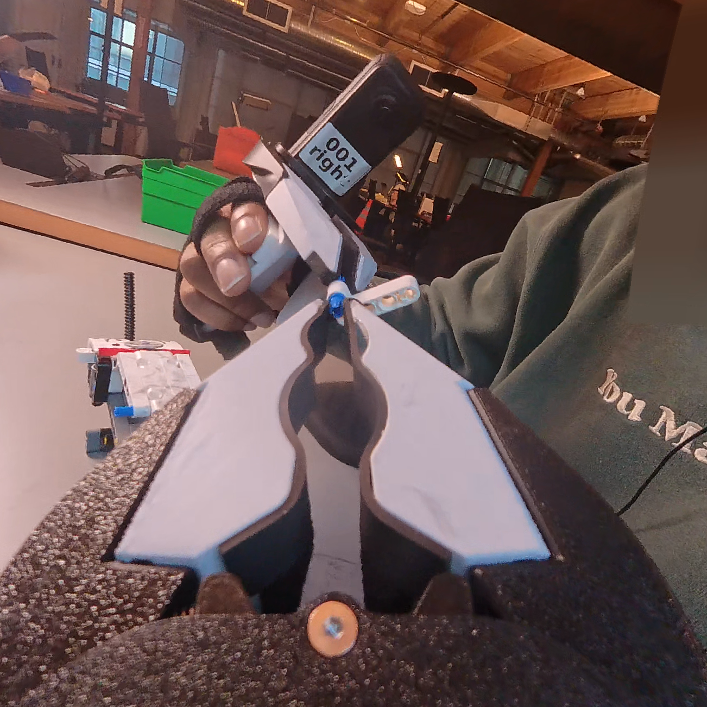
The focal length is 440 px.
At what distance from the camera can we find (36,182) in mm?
783

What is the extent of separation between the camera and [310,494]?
32.9 centimetres

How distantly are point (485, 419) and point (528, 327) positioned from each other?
0.316 metres

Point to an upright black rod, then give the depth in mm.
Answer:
(129,305), 318 mm

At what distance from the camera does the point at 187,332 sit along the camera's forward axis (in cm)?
27.4

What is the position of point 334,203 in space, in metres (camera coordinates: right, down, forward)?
(-0.012, -0.087, 0.255)

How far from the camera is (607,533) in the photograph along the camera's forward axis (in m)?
0.068

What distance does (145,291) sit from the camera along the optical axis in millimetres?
577

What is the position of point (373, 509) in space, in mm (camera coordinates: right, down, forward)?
(3, 25, 71)

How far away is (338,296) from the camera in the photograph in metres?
0.152

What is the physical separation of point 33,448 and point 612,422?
36.4 centimetres

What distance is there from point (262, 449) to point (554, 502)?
0.051m

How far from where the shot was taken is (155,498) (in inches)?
2.82

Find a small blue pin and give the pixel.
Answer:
(336, 304)

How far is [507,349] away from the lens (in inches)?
15.41
